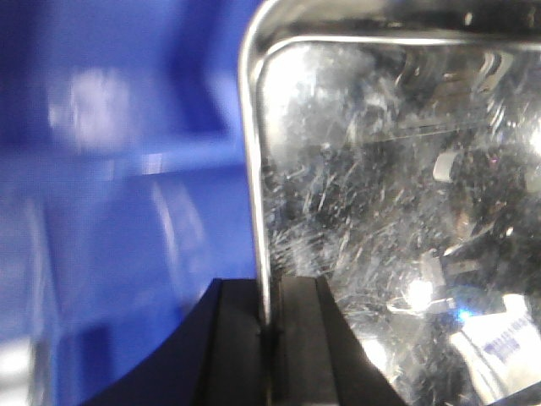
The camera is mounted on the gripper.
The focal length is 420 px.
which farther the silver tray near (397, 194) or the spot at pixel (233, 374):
silver tray near (397, 194)
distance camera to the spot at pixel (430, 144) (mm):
157
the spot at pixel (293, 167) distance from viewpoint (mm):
141
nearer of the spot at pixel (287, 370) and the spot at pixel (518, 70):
spot at pixel (287, 370)
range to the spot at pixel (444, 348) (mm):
157
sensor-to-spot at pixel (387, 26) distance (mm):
148
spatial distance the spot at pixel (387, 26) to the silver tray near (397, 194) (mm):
59
